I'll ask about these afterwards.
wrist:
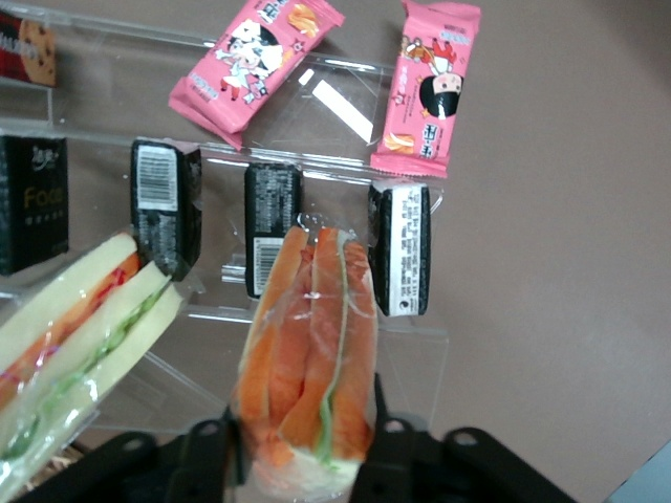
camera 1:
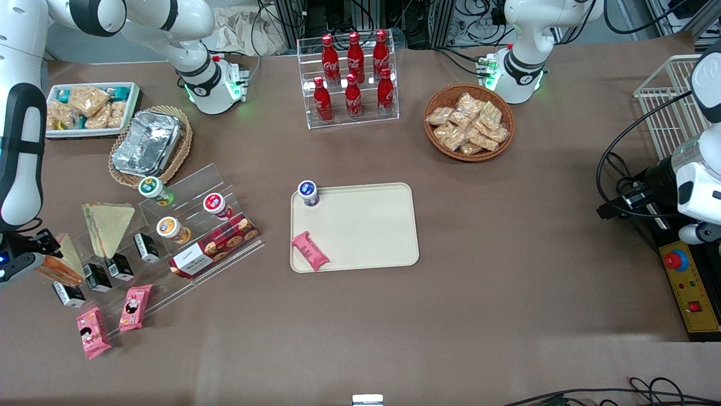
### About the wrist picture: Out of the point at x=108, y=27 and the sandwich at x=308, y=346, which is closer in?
sandwich at x=308, y=346

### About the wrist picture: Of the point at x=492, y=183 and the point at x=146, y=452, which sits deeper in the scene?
point at x=492, y=183

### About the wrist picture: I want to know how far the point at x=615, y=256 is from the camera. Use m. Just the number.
0.388

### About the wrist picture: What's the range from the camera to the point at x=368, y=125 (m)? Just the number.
0.344

